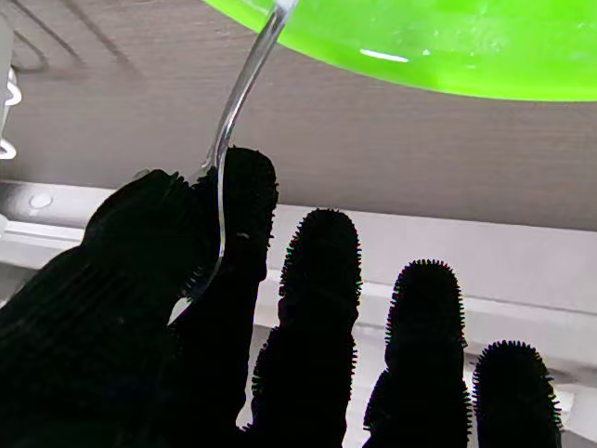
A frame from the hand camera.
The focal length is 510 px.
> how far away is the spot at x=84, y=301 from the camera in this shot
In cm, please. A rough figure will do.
7 cm.
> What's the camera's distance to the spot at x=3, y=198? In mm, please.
535 mm.
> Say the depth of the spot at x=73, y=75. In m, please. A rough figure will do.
0.28 m.
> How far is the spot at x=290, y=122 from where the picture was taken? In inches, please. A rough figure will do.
11 in.
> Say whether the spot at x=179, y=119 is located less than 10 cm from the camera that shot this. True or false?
False.
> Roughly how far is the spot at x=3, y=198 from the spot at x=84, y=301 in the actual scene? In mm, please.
554 mm.
